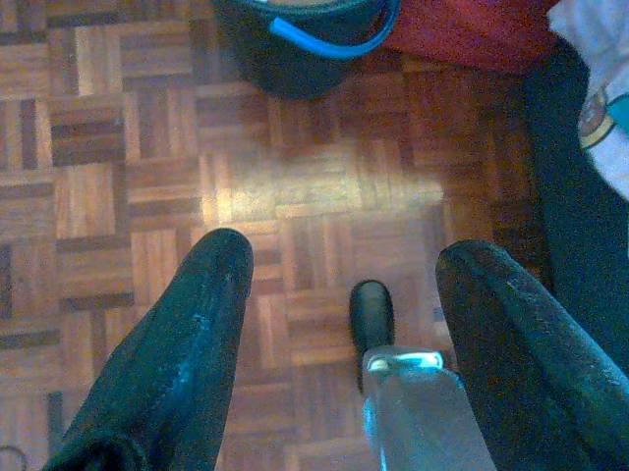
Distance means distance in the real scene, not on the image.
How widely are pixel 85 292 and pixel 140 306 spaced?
95 mm

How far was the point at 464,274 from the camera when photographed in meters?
0.088

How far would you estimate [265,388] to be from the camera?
652 mm

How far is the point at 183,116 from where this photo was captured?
0.681m

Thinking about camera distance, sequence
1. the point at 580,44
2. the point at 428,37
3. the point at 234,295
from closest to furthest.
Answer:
the point at 234,295, the point at 580,44, the point at 428,37

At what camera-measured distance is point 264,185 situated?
0.674 metres

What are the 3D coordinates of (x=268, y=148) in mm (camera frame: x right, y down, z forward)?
(-81, -149, 680)

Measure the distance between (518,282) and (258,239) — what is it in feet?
1.995

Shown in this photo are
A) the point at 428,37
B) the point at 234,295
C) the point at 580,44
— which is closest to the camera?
the point at 234,295

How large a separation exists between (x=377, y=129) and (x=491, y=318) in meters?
0.650

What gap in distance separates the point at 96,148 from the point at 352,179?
17.23 inches

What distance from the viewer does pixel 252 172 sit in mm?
676

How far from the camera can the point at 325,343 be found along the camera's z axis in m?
0.661

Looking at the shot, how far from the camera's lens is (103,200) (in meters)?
0.667

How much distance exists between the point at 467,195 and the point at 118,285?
1.995ft

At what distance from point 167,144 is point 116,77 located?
151mm

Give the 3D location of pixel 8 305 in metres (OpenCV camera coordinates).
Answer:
(-0.507, 0.116, 0.651)

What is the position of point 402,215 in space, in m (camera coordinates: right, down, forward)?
(0.147, -0.034, 0.679)

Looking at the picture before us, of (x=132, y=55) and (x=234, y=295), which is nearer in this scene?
(x=234, y=295)

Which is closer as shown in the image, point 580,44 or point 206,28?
point 580,44

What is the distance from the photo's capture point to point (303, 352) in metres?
0.658

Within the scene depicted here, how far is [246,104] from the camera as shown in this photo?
2.246ft

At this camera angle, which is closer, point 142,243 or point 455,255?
point 455,255
